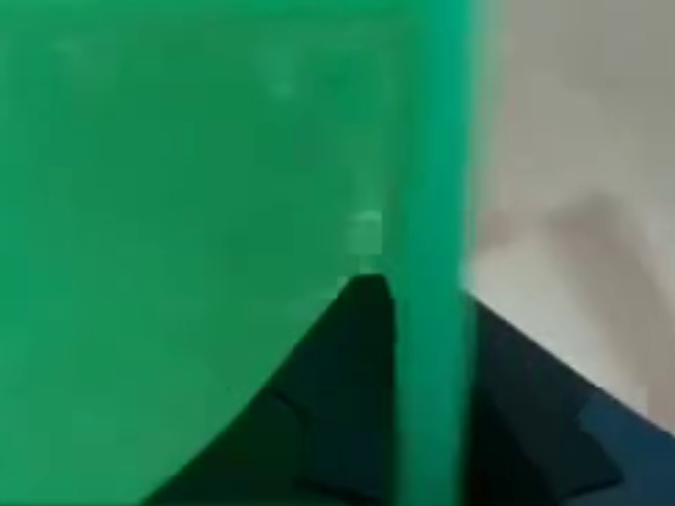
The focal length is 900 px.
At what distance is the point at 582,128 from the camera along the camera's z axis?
211mm

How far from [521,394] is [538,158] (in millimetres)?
147

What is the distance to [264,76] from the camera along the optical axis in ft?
0.576

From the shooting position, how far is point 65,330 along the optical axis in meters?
0.183

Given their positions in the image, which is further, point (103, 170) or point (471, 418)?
point (103, 170)

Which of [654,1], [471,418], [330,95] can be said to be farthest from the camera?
[654,1]

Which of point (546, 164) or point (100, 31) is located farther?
point (546, 164)

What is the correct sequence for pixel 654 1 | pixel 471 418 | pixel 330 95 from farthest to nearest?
pixel 654 1, pixel 330 95, pixel 471 418

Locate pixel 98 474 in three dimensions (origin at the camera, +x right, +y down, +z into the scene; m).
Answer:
(-0.047, 0.043, 0.182)

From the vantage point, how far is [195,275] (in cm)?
17.8

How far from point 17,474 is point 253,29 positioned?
0.331 feet

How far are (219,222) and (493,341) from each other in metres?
0.098

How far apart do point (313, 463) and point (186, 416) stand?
0.118 metres

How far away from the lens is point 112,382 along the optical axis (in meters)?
0.182

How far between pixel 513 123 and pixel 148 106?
0.087 metres

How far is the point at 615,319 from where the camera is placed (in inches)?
8.81

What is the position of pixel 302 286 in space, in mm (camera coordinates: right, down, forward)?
(-7, 6, 175)

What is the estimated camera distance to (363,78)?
0.173 m

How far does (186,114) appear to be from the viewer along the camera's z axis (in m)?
0.178

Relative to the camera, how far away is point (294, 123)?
0.574 feet

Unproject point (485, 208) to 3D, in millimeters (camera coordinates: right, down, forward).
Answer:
(36, -11, 221)

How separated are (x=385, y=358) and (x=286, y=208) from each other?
95 mm
